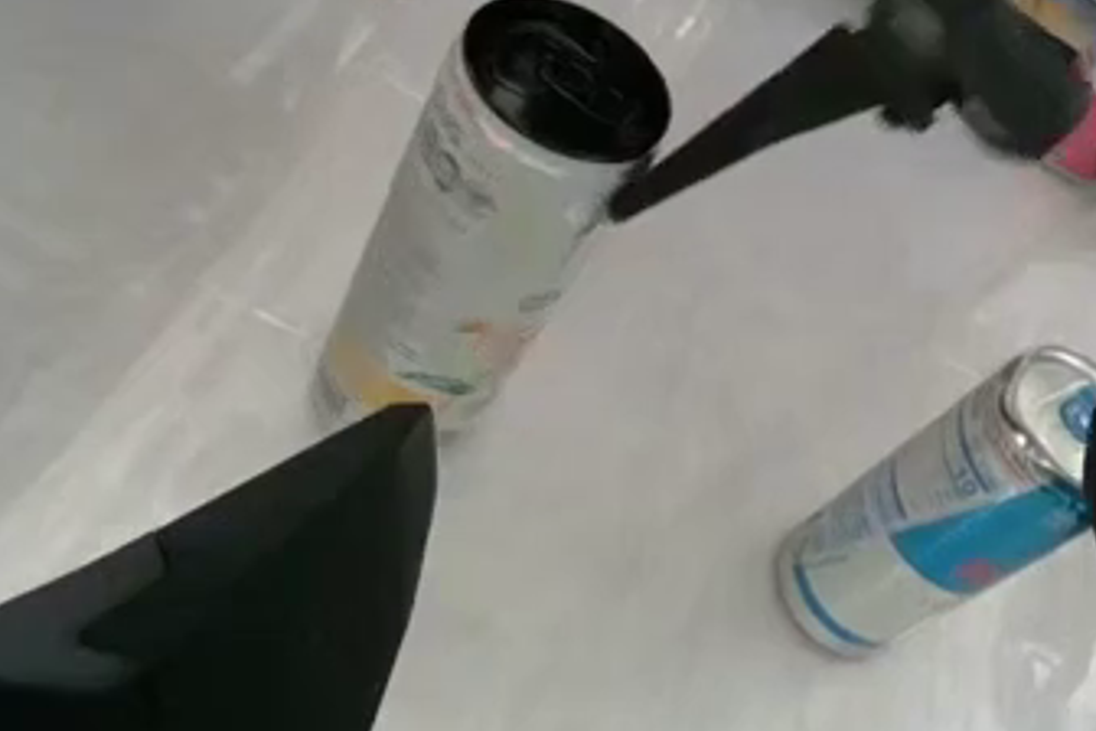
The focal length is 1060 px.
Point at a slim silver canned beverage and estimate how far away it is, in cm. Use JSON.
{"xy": [963, 510], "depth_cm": 31.7}
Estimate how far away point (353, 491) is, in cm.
8.5
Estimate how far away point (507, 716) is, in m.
0.31
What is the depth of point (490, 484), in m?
0.36
